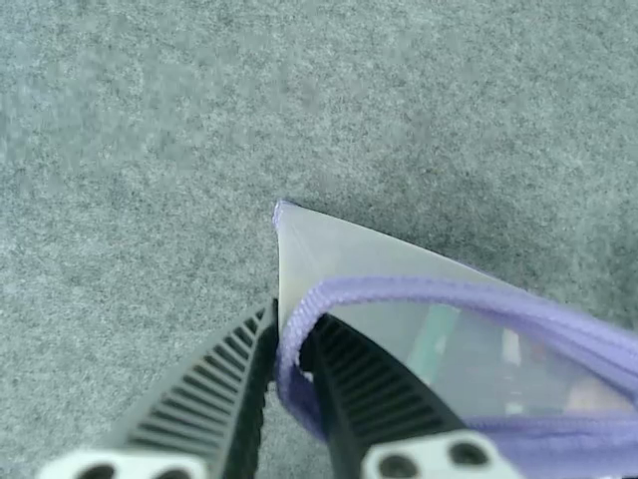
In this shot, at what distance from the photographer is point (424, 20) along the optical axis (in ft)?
1.096

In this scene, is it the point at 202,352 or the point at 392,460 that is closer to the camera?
the point at 392,460

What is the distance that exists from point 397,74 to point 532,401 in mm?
238

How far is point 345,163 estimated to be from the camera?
31.2cm

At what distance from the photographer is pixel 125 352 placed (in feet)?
0.906

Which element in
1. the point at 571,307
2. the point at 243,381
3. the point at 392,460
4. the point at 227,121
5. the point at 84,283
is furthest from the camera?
the point at 571,307

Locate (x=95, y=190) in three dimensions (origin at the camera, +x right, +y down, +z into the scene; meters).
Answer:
(-0.139, -0.031, 0.284)

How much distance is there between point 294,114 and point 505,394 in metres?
0.229

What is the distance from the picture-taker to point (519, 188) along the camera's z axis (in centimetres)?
33.2

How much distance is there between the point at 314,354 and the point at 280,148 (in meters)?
0.215

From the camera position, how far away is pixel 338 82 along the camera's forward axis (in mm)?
318

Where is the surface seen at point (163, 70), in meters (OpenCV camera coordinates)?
(-0.101, -0.112, 0.299)

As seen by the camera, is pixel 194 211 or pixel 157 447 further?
pixel 194 211

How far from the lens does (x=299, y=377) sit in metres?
0.114

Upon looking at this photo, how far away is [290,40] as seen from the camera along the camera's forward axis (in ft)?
1.035

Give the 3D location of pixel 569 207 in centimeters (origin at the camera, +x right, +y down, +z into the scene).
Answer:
(18.8, -2.4, 33.7)

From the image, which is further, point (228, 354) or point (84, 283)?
point (84, 283)

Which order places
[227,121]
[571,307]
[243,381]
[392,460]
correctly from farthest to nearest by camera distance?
[571,307] > [227,121] > [243,381] > [392,460]

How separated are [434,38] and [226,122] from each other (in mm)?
166

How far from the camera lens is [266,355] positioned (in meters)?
0.113

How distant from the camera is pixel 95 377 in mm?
272

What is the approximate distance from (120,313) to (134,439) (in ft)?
0.716

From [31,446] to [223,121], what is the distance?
0.229 metres
